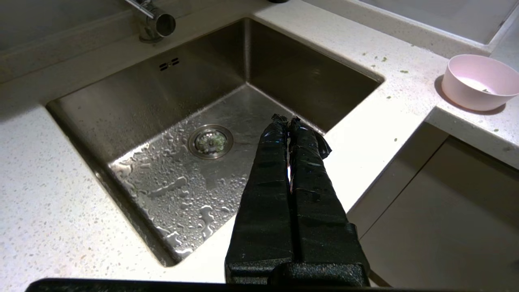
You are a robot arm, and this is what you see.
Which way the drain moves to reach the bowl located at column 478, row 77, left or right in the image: right.
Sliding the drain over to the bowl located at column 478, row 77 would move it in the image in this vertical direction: up.
